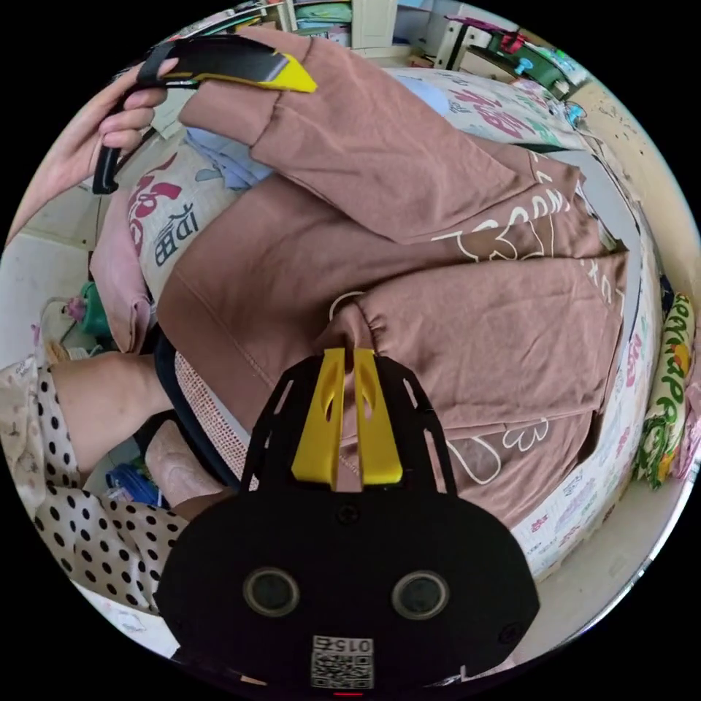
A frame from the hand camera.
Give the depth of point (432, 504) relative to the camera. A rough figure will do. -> It's 5 centimeters away.
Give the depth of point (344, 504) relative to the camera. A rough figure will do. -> It's 5 centimeters away.
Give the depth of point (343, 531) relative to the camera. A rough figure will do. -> It's 4 centimeters away.
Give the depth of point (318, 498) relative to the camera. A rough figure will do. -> It's 5 centimeters away.
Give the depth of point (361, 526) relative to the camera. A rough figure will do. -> It's 4 centimeters away.
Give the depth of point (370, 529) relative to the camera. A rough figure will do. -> It's 4 centimeters away.
